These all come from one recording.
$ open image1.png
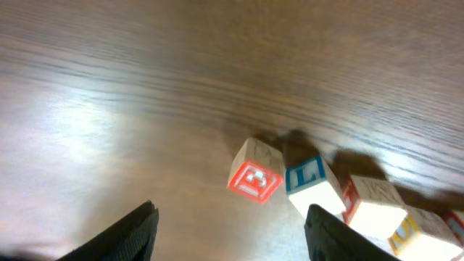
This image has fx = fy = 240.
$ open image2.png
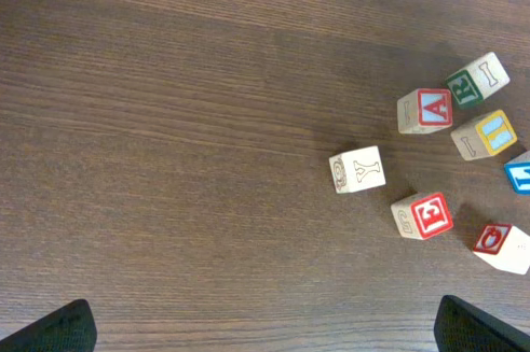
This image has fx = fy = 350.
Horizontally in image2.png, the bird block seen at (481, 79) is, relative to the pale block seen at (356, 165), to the right.
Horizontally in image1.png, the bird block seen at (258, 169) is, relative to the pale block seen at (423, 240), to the left.
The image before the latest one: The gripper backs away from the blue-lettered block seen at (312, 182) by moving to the left.
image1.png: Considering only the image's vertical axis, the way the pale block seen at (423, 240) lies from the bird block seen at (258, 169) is down.
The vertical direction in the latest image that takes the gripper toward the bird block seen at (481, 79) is up.
